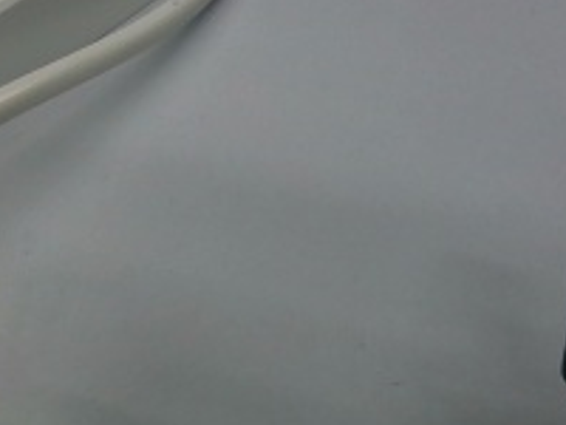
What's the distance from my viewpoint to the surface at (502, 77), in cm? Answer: It's roughly 16.0 cm from the lens.
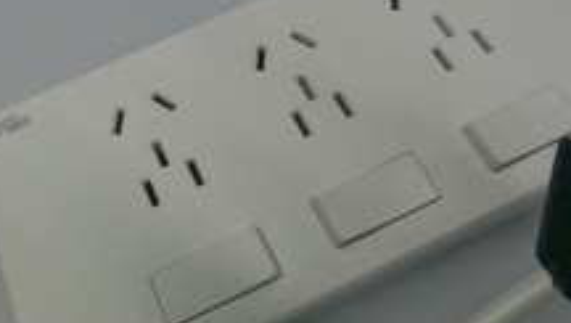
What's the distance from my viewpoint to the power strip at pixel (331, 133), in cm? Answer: It's roughly 15.6 cm from the lens.
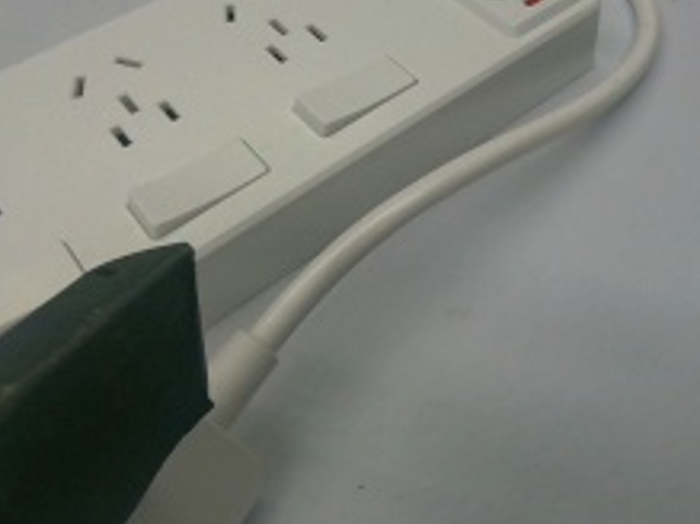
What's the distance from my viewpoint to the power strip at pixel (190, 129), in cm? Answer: It's roughly 17.6 cm from the lens.
